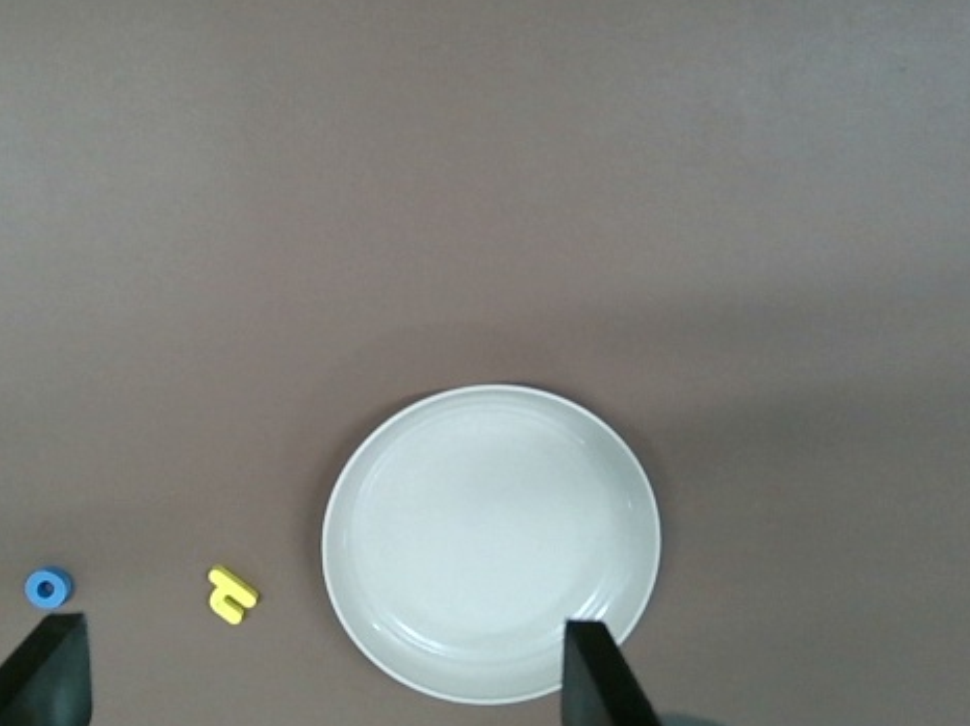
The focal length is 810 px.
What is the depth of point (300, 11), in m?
0.444
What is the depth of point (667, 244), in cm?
46.5
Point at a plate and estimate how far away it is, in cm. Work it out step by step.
Pixel: (494, 516)
Edges: (356, 641), (623, 441)
Apparent size = √((623 − 356)² + (641 − 441)²) = 334 px
Real size ≈ 19.8 cm
Depth = focal length × real size / apparent size = 810 × 19.8 / 334 = 48.0 cm
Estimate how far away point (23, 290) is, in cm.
46.8
